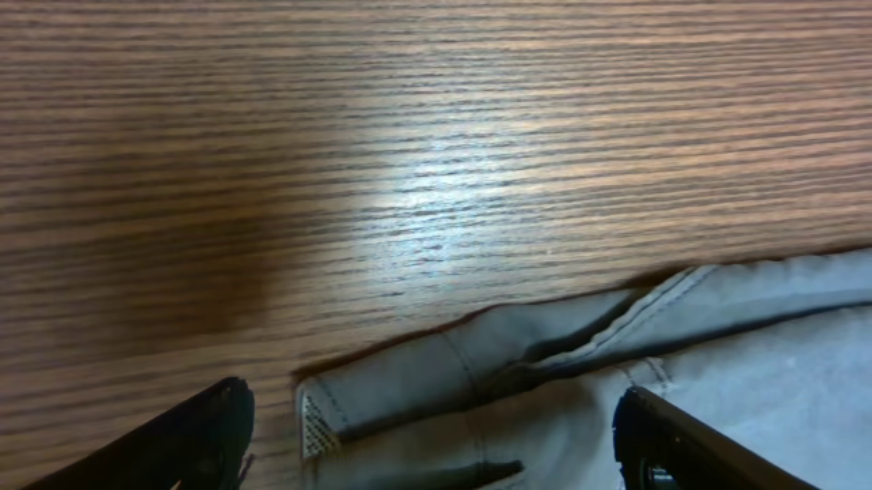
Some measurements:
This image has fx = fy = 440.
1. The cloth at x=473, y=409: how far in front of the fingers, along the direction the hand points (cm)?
2 centimetres
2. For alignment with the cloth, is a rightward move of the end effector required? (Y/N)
Y
